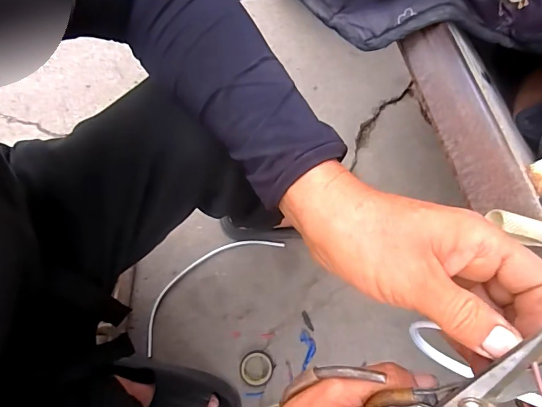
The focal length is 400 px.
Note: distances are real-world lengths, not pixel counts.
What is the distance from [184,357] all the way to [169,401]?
0.313 feet

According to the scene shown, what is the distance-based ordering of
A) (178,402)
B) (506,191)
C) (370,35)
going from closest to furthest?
(506,191)
(370,35)
(178,402)

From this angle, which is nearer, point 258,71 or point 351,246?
point 351,246

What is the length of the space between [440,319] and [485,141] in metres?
0.21

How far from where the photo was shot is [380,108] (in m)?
0.89

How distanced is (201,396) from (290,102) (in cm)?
59.1

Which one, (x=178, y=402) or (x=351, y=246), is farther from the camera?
(x=178, y=402)

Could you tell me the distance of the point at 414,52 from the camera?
39.6 cm

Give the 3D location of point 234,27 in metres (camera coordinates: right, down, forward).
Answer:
(-0.024, -0.116, 0.266)

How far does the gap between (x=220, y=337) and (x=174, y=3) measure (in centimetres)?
61.4

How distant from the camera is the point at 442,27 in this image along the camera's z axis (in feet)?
1.25

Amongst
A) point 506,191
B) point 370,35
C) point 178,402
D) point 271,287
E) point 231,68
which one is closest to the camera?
point 231,68

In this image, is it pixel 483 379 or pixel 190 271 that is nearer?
pixel 483 379

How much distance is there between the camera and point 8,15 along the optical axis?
256mm

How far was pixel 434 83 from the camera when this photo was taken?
37.9 cm

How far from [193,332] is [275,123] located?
0.61 m

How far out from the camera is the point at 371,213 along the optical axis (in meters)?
0.21

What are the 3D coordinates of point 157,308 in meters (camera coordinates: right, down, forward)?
(-0.214, 0.199, 0.772)

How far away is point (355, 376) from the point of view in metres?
0.23

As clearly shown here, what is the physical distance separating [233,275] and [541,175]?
57.1cm

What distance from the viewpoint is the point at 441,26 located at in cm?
38.3

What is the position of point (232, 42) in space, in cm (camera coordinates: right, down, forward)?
(-2.5, -10.5, 26.3)

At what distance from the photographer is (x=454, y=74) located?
36.8cm
